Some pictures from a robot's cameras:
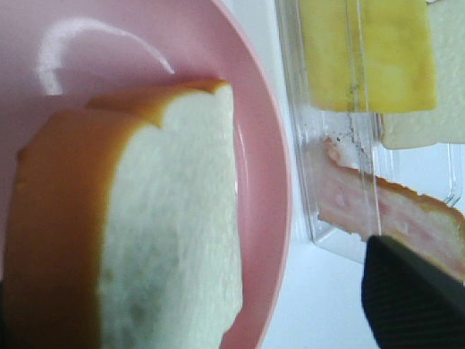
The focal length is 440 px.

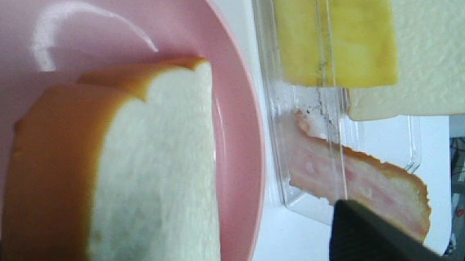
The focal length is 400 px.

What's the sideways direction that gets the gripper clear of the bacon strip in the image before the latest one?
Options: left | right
left

